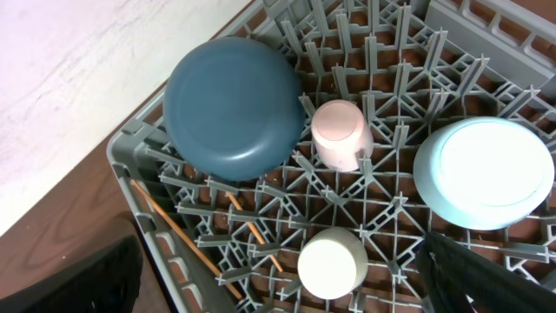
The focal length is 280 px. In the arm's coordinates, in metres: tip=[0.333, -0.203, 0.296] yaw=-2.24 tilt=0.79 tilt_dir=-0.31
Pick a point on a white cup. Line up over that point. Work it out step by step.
White cup: at (331, 264)
Where the gripper would land: (343, 248)
Gap right in the image ≈ -0.012 m
Gap up in the image ≈ -0.015 m
Image right, in the arm's axes = (cos(yaw), sin(yaw)) = (cos(-2.24), sin(-2.24)) = (-0.620, -0.784)
Image up, in the arm's axes = (-sin(yaw), cos(yaw)) = (0.784, -0.620)
Move = gap right × image right + gap up × image up = -0.012 × (-0.620, -0.784) + (-0.015) × (0.784, -0.620) = (-0.004, 0.019) m
Target = tip + move = (0.333, -0.203) + (-0.004, 0.019) = (0.329, -0.184) m
Distance to move = √((-0.004)² + 0.019²) = 0.019 m
Lined up before the move (within 0.02 m)? 0.019 < 0.02, so yes
